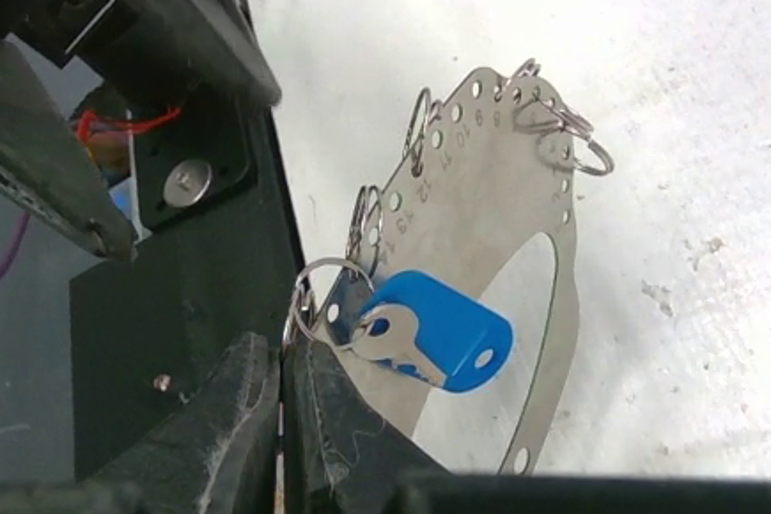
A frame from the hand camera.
estimated width of the blue key tag ... 20mm.
